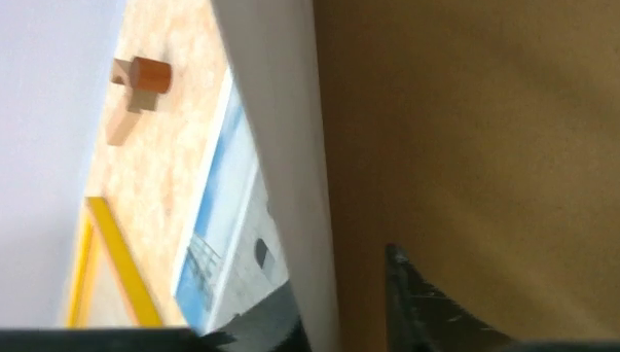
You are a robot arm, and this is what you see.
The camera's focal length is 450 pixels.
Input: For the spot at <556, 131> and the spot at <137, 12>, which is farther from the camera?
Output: the spot at <137, 12>
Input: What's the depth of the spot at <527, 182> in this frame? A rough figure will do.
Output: about 0.15 m
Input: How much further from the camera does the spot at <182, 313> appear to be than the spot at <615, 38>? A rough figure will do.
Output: about 0.26 m
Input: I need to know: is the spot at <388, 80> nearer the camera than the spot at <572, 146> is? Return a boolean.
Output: false
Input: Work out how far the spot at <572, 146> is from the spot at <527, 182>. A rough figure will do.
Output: about 0.02 m
